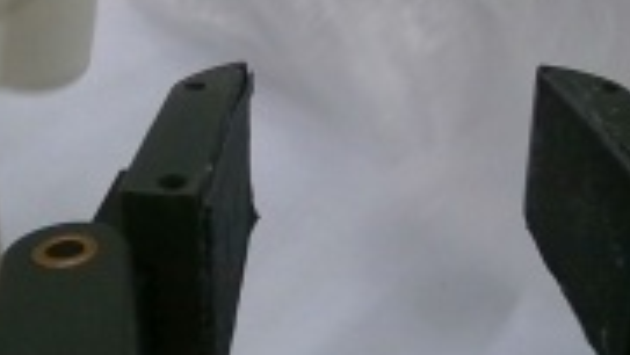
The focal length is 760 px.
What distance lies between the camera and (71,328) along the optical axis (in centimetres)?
6.4

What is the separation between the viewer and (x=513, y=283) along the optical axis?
0.624 ft

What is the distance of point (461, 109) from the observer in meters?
0.210

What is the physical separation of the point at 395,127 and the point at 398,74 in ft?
0.048

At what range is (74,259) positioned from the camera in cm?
7.3

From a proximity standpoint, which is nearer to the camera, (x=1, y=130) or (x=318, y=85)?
(x=1, y=130)

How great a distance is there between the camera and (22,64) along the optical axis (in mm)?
103

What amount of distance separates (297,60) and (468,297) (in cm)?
8.2

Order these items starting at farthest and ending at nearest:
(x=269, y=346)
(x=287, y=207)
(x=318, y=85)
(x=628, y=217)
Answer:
(x=318, y=85), (x=287, y=207), (x=269, y=346), (x=628, y=217)

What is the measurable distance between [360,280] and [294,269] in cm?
1.6

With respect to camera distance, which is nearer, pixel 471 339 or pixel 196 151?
pixel 196 151

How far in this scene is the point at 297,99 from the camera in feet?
0.698

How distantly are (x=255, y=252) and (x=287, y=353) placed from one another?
2.6 centimetres

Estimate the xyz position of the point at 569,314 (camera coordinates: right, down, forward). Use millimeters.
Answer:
(62, 33, 188)

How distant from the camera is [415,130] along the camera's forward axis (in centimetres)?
21.1

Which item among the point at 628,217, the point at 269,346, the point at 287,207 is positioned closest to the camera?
the point at 628,217

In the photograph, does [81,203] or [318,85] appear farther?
[318,85]

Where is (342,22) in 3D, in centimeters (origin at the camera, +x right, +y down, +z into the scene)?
(0.8, -4.5, 21.4)

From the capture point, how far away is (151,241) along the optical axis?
3.13 inches

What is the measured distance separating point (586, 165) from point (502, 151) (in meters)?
0.121

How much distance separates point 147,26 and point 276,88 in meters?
0.043

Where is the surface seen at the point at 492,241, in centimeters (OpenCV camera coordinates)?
(4.6, 1.6, 19.8)

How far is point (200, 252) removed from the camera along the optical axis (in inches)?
3.14
